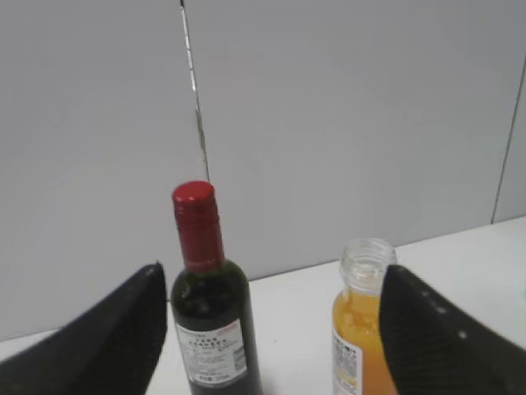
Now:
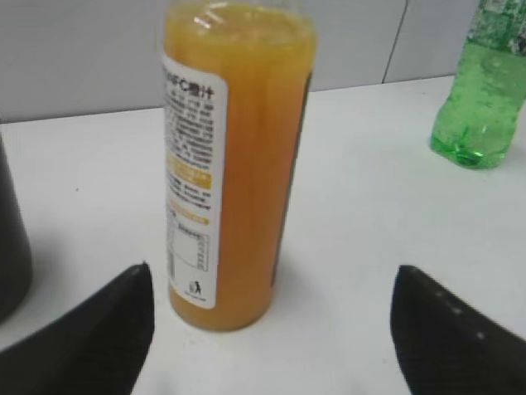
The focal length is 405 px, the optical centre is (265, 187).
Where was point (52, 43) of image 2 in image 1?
[255, 249]
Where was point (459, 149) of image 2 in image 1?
out of view
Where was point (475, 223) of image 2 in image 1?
out of view
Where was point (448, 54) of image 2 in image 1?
out of view
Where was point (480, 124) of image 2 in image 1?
out of view
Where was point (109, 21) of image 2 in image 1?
[285, 231]
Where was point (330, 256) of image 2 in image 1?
out of view
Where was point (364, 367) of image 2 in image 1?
out of view
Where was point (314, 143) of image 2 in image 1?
hidden
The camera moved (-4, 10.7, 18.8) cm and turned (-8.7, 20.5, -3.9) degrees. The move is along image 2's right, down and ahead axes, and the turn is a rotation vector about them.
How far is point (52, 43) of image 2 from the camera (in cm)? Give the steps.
Same point in image 1: (255, 249)
Lens distortion: small
With the camera's turn undone = (255, 249) rotated by (8.7, -20.5, 3.9) degrees = (100, 183)
Parallax in y = 183 - 43 = 140 px
Pixels from centre = 183 - 187 = -4 px
Depth = (focal length · move down - pixels from centre · move ahead) / parallax = (405 · 10.7 - (-4) · 18.8) / 140 = (4333.5 - (-75.2)) / 140 = 4408.7 / 140 = 31.5 cm
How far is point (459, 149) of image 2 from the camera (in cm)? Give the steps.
Same point in image 1: out of view, so can't triangulate
Depth by eye ≈ 36.9 cm
